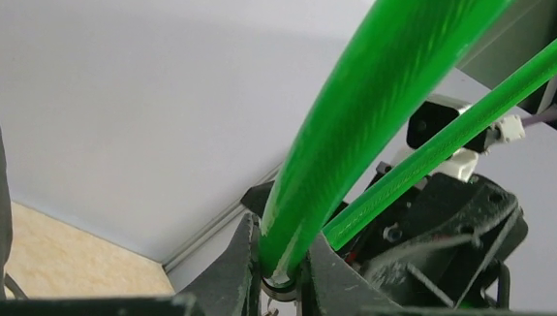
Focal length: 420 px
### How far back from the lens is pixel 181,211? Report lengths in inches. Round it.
about 40 inches

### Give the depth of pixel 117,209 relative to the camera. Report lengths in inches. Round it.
about 35 inches

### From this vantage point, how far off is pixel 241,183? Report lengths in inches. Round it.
about 43 inches

